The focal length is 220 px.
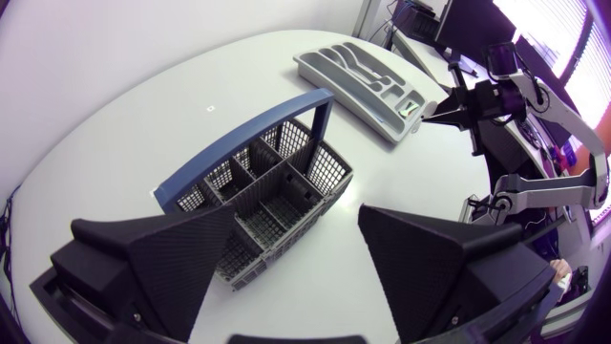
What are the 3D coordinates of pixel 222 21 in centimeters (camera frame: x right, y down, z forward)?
(-24.7, -45.0, 59.6)

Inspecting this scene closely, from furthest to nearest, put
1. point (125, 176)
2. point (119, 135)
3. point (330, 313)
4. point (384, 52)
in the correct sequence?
point (384, 52)
point (119, 135)
point (125, 176)
point (330, 313)

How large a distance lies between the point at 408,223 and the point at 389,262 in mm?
21

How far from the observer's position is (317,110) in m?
0.26

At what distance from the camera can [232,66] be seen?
0.59 metres

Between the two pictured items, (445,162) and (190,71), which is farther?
(190,71)

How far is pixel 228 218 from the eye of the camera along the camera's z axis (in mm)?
99

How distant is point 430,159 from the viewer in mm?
490

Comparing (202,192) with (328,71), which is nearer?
(202,192)

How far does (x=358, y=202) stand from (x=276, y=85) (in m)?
0.36

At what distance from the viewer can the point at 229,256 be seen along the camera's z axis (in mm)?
300

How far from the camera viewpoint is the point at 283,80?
0.57 m

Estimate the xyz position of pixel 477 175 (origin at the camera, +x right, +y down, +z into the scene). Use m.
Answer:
(0.558, 0.060, 0.492)

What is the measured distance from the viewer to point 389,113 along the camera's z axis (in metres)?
0.52

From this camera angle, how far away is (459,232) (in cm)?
4.8

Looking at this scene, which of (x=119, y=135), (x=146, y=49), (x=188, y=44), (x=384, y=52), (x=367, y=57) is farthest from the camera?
(x=384, y=52)

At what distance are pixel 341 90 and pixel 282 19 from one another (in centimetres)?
52.3

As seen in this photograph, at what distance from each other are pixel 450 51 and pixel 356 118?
128.8 centimetres

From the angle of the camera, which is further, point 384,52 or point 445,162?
point 384,52

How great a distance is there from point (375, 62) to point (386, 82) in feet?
0.37

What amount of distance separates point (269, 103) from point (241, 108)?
0.07 m

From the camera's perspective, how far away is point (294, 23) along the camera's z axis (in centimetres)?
84.4

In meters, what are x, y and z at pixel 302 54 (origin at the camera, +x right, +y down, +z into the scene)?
(0.016, -0.284, 0.564)
